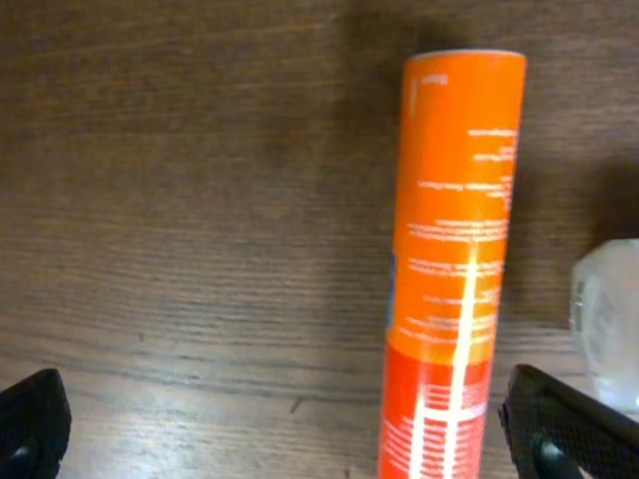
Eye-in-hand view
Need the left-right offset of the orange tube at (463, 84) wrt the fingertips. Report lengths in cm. The left/right displacement of the orange tube at (463, 84) relative to the tool tip is 4.0 centimeters to the right.
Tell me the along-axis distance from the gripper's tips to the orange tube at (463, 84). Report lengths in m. The forward distance from the fingertips along the gripper's pointing direction to the orange tube at (463, 84) is 0.037 meters.
